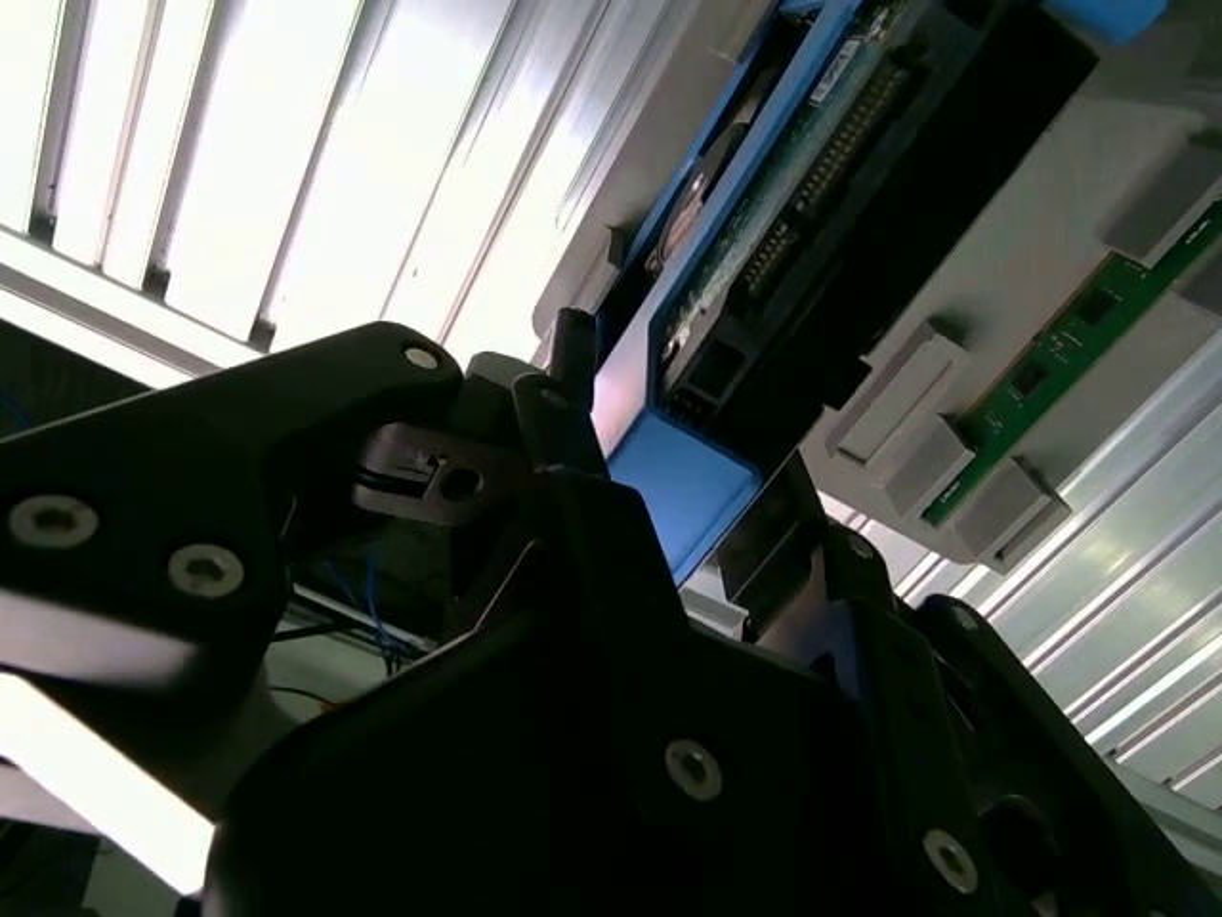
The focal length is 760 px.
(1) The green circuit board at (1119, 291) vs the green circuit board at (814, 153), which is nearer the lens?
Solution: The green circuit board at (814, 153)
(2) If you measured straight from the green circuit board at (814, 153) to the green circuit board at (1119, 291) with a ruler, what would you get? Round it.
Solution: 7 inches
